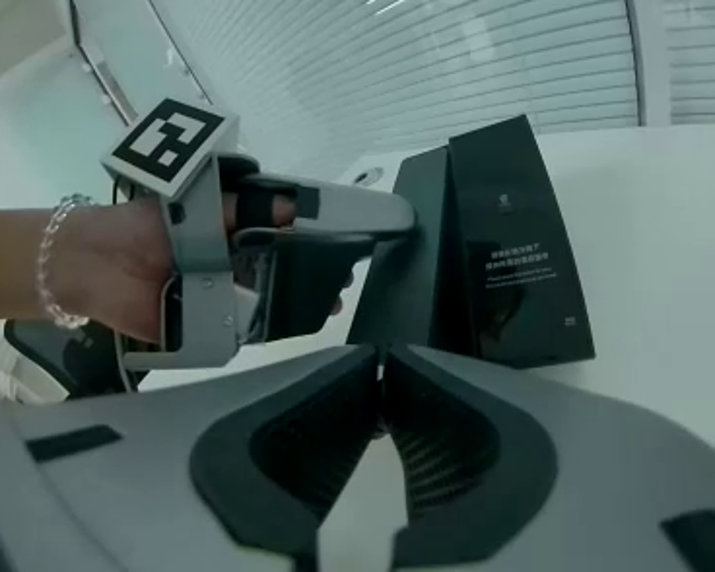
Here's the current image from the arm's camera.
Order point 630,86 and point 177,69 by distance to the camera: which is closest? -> point 630,86
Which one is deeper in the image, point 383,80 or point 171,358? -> point 383,80
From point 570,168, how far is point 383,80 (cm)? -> 34.4
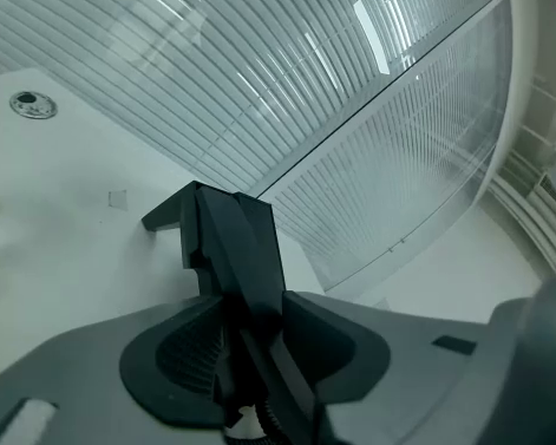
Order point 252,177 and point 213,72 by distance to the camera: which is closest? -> point 213,72
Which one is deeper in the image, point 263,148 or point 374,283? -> point 374,283
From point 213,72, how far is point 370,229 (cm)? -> 84.6
